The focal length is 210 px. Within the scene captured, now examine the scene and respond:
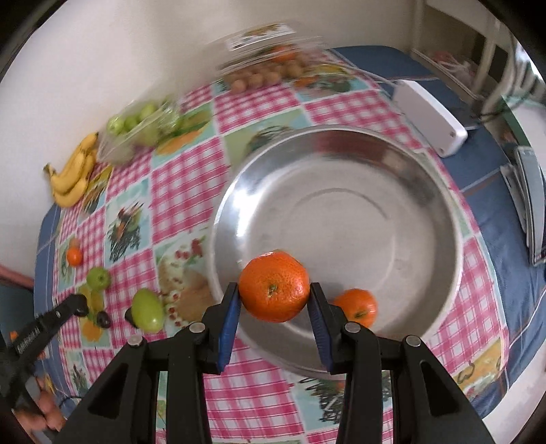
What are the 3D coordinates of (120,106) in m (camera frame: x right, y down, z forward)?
(-0.333, -0.281, 0.305)

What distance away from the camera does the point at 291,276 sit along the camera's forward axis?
0.338 ft

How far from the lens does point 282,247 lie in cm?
19.8

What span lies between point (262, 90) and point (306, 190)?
0.21m

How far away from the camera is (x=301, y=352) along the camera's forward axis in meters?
0.15

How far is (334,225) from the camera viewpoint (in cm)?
19.4

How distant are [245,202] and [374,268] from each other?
14.0 centimetres

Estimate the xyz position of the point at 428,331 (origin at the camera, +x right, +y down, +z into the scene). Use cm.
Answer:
(12.1, 7.5, 11.6)

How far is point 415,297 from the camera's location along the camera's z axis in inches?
5.91

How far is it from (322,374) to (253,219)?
6.12 inches

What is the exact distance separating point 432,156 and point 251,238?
0.24 m

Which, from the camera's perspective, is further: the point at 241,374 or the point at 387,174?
the point at 387,174

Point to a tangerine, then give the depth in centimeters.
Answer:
(274, 287), 10.1 centimeters

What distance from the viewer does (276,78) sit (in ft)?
0.89

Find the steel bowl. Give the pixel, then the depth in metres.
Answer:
(341, 191), 0.202 metres

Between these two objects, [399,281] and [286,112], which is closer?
[399,281]

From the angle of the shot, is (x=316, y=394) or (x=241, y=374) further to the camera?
(x=241, y=374)

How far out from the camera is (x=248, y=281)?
0.351 feet

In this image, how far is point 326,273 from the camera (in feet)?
0.60
